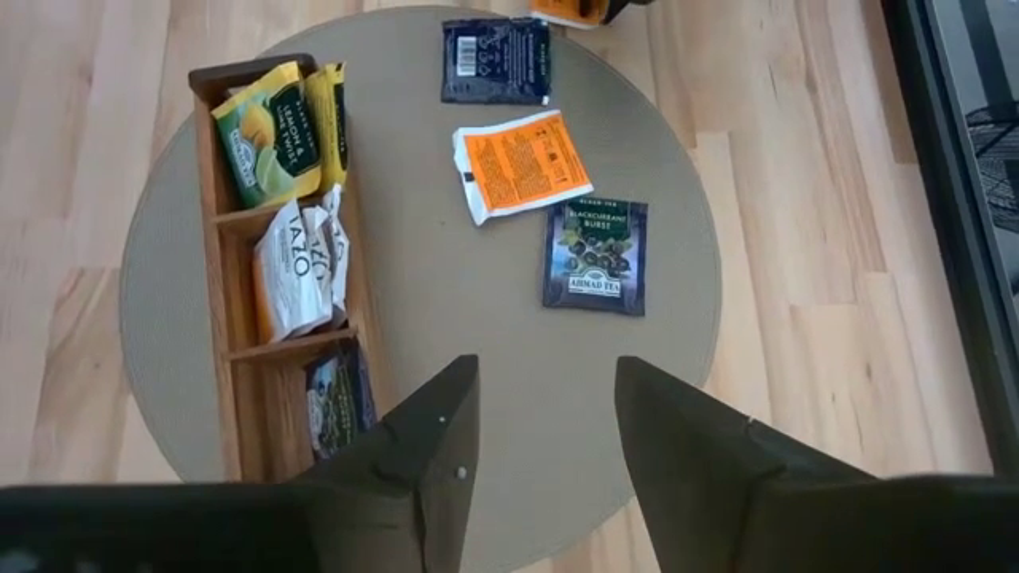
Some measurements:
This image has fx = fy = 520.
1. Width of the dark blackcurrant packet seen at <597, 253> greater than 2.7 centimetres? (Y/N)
Y.
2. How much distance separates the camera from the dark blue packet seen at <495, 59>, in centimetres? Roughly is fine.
36 centimetres.
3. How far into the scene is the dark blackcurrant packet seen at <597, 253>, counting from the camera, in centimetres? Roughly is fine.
33 centimetres.
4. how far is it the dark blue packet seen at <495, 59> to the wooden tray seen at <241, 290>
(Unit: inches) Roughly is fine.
9 inches.
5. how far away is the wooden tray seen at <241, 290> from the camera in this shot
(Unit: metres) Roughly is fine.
0.29 metres.
